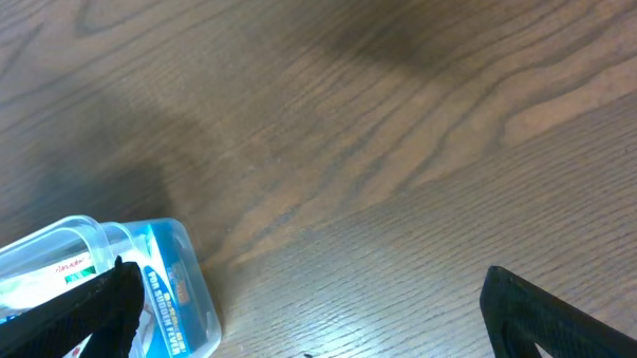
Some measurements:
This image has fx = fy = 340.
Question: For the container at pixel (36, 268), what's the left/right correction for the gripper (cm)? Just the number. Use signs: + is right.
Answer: -17.8

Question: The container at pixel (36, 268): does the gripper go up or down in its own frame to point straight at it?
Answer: down

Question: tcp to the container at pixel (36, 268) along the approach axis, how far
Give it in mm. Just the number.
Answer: 98

